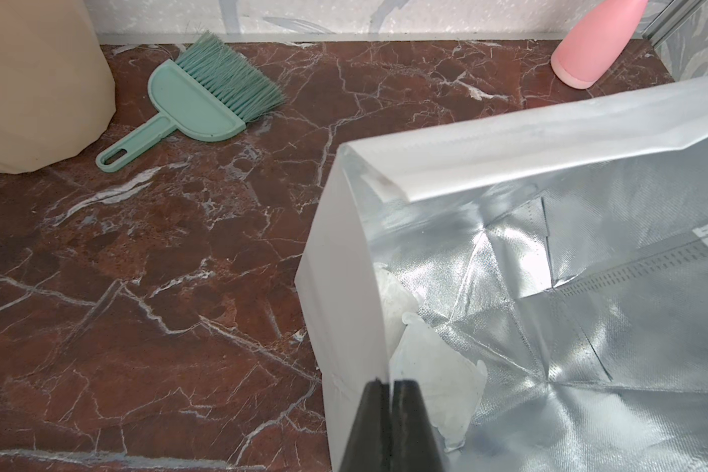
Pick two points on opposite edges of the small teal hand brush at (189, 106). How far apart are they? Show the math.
Physical span ~ 19.1 cm
Edges: (102, 169), (249, 63)
Span in pixels = sqrt((249 - 102)**2 + (169 - 63)**2) = 181 px
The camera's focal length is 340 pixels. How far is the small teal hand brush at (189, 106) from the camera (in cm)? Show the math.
Depth = focal length * physical span / span in pixels = 340 * 19.1 / 181 = 35.9 cm
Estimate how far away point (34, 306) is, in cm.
28.7
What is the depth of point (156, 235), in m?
0.330
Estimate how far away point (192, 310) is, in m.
0.312
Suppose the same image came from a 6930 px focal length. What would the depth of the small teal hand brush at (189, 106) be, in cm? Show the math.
Depth = focal length * physical span / span in pixels = 6930 * 19.1 / 181 = 731.3 cm
